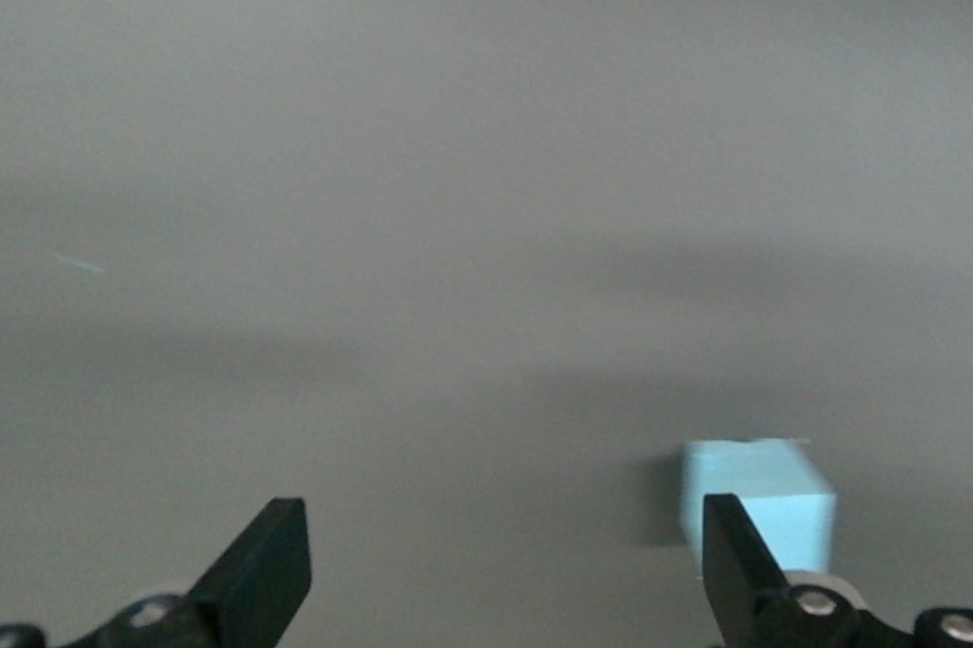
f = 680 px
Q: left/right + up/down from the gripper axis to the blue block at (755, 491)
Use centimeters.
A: 12.6cm to the right, 7.5cm down
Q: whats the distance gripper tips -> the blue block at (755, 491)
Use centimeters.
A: Around 25.9cm
